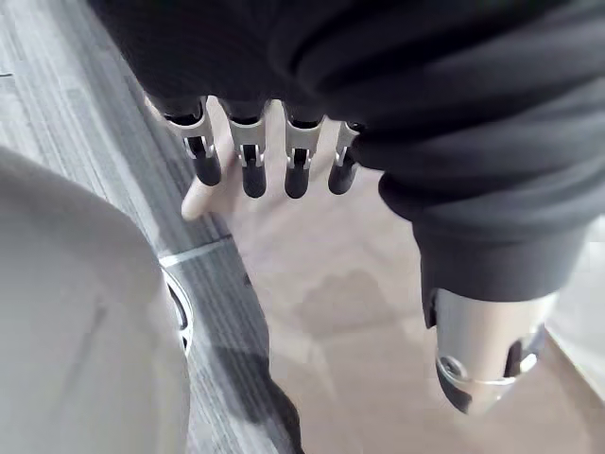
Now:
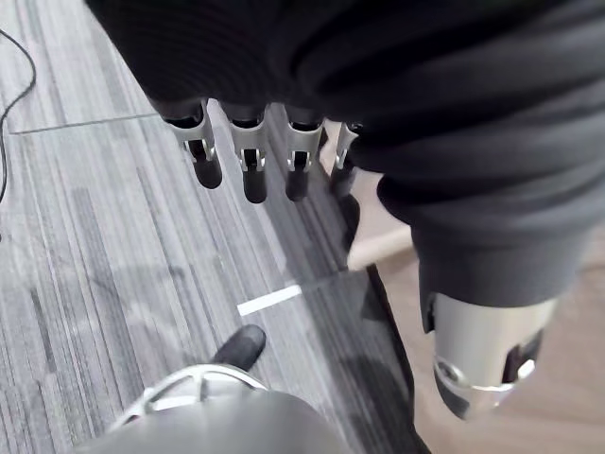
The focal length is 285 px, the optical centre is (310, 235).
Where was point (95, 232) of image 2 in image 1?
out of view
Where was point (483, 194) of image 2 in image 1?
on the gripper
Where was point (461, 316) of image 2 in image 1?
on the gripper
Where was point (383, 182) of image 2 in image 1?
on the gripper
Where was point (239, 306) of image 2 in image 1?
hidden
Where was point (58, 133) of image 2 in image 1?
out of view
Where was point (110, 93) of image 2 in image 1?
out of view
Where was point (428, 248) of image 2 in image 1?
on the gripper
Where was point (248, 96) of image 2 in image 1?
on the gripper
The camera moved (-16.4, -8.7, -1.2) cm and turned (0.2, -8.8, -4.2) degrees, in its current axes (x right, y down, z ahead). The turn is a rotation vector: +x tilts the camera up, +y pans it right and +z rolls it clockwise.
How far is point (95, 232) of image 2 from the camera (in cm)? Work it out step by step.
Same point in image 1: out of view, so can't triangulate
Depth by eye ≈ 55.7 cm
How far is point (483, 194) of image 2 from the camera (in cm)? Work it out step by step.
Same point in image 1: it moves with the camera, so can't triangulate
Depth by eye ≈ 5.4 cm
